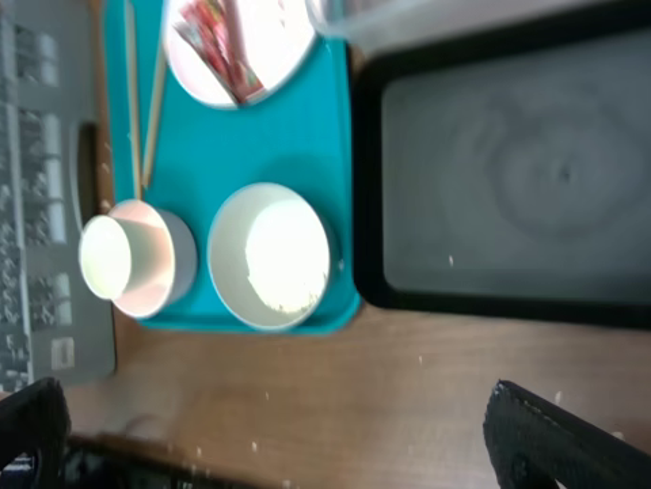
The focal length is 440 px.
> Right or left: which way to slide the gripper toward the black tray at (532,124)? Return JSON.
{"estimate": "right"}
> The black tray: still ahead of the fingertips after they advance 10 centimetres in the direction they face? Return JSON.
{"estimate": true}
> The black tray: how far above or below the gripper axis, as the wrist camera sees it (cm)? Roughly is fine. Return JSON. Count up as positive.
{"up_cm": 2}
